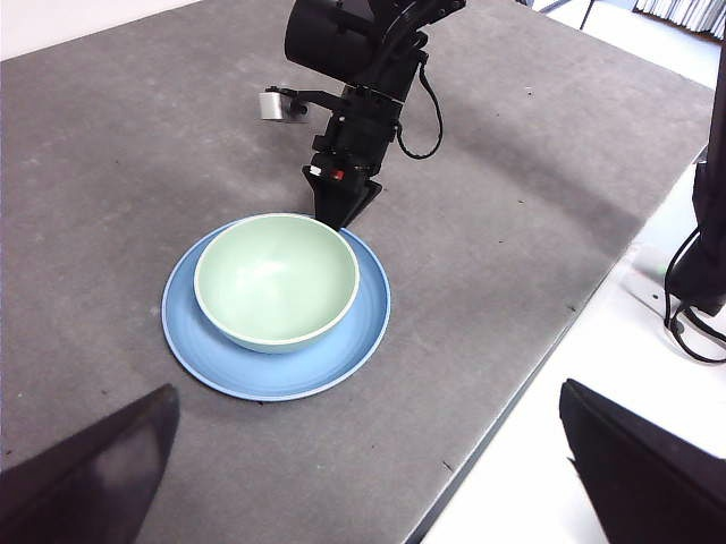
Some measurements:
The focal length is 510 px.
Tell me the distance between pixel (283, 180) and the pale green bowl located at (278, 282). The 3D distance between pixel (283, 180) and the pale green bowl located at (278, 282) comes to 16.0 cm.
Which would the camera see as farther away: the grey table located at (137, 125) or the pale green bowl located at (278, 282)? Of the grey table located at (137, 125) and the pale green bowl located at (278, 282), the more distant from the viewpoint is the grey table.
What is the distance between the camera and the blue plate located at (366, 323)? From the viewpoint of this photo, the blue plate located at (366, 323) is 47.7 cm away.
Which of these two is further from the camera: pixel (280, 143), pixel (639, 353)? In terms of distance to the camera, between pixel (280, 143) and pixel (639, 353) the larger belongs to pixel (280, 143).
depth from camera for pixel (614, 221) Pixel (614, 221) is at a depth of 62.7 cm.
camera to pixel (647, 178) distance pls Relative to the camera, pixel (647, 178) sits at a depth of 69.3 cm.
What's the distance from my viewpoint to pixel (573, 377)? Pixel (573, 377) sits 47.9 cm from the camera.
